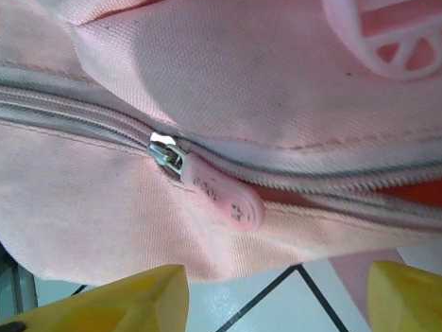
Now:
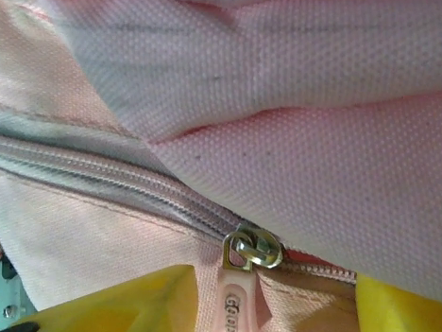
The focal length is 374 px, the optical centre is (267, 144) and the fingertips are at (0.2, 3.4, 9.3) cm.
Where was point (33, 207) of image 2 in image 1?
[1, 141]
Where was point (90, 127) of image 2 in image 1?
[46, 72]
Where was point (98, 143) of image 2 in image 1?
[53, 85]
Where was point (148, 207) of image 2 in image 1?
[90, 133]
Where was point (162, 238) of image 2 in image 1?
[101, 156]
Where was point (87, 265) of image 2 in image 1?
[43, 185]
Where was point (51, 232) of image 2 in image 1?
[15, 161]
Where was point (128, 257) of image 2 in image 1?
[76, 174]
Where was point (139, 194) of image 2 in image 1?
[83, 123]
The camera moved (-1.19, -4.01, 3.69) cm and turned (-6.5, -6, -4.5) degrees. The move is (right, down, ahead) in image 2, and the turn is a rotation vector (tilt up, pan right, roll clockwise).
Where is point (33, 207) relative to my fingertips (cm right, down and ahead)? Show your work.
Same point in image 1: (1, 141)
Lens distortion: small
With the camera's turn undone = (1, 141) rotated by (6.5, 6, 4.5) degrees = (56, 82)
Parallax in y = 82 - 207 = -125 px
Pixels from centre = 82 - 144 = -62 px
Depth = (focal length * move down - pixels from centre * move ahead) / parallax = (374 * (-4.01) - (-62) * 3.69) / (-125) = (-1499.74 - (-228.78)) / (-125) = -1270.96 / (-125) = 10.2 cm
Right of the camera = (x - centre x) * depth / focal length = (33 - 267) * 10.2 / 374 = -6.4 cm
Down from the camera = (y - centre y) * depth / focal length = (207 - 144) * 10.2 / 374 = 1.7 cm
From the fingertips = (right, down, depth) - fingertips = (-6.4, 1.7, 10.2) - (0.2, 3.4, 9.3) = (-6.6, -1.7, 0.9) cm
Between the fingers? no
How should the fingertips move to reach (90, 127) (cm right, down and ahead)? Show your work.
Same point in image 1: (46, 72)
Lens distortion: small
With the camera's turn undone = (46, 72) rotated by (6.5, 6, 4.5) degrees = (98, 17)
Parallax in y = 17 - 127 = -110 px
Pixels from centre = 17 - 144 = -127 px
Depth = (focal length * move down - pixels from centre * move ahead) / parallax = (374 * (-4.01) - (-127) * 3.69) / (-110) = (-1499.74 - (-468.63)) / (-110) = -1031.11 / (-110) = 9.4 cm
Right of the camera = (x - centre x) * depth / focal length = (90 - 267) * 9.4 / 374 = -4.4 cm
Down from the camera = (y - centre y) * depth / focal length = (127 - 144) * 9.4 / 374 = -0.4 cm
From the fingertips = (right, down, depth) - fingertips = (-4.4, -0.4, 9.4) - (0.2, 3.4, 9.3) = (-4.6, -3.8, 0.1) cm
Between the fingers? no
